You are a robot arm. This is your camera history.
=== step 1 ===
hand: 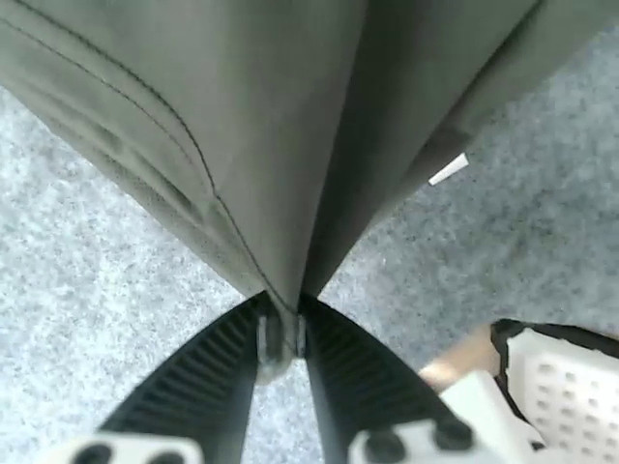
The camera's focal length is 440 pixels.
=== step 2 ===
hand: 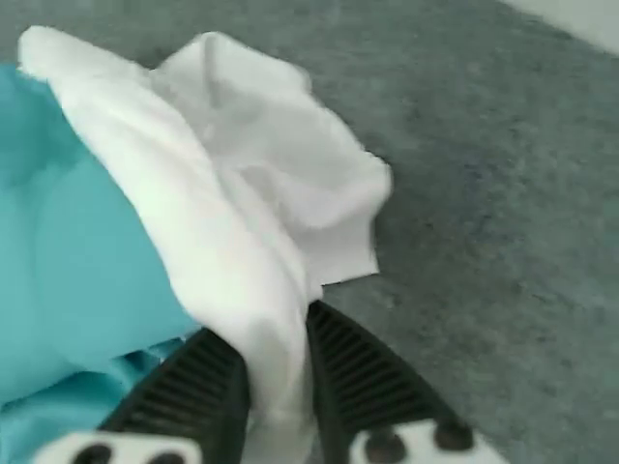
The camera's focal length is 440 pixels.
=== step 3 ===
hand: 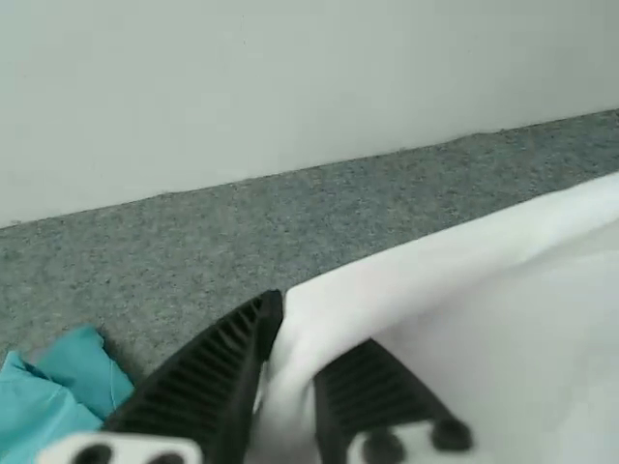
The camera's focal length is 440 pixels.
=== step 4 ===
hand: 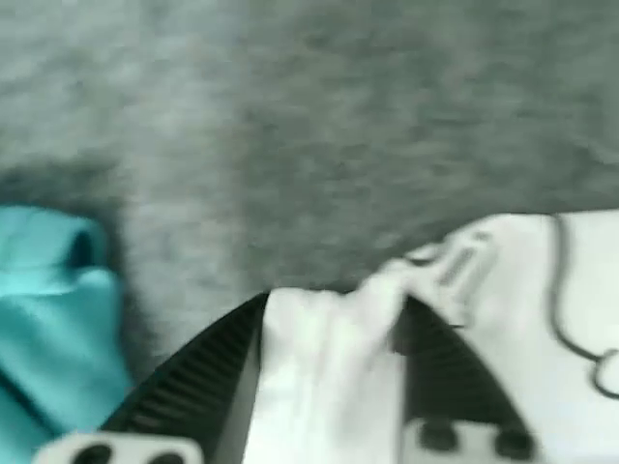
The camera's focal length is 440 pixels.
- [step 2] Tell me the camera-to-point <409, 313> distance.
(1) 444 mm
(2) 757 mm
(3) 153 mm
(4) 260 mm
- 4
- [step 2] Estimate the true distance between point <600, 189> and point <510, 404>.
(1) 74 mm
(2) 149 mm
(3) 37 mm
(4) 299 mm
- 2
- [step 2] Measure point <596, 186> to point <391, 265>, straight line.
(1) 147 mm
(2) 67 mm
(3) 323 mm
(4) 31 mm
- 1
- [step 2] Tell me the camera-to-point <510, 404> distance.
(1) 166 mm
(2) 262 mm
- 2
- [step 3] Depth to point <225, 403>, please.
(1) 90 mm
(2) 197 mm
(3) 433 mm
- 1
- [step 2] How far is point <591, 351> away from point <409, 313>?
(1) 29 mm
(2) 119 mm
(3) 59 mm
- 2
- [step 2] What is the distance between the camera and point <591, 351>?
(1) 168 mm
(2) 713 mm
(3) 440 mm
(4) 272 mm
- 4
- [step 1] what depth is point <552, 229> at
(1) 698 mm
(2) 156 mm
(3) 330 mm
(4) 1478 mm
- 2
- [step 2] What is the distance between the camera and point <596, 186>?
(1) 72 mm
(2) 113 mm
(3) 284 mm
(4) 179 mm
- 3
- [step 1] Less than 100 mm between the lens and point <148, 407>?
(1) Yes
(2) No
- 1
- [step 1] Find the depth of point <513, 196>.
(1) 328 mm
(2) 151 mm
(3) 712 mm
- 2
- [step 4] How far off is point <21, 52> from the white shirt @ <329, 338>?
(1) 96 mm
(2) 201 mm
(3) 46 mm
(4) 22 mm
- 1
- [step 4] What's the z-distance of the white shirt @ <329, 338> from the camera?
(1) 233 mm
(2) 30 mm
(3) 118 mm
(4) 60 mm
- 3
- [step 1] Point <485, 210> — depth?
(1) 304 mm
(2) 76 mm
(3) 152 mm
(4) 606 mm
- 3
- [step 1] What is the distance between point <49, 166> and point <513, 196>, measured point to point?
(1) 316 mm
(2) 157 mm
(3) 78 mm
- 2
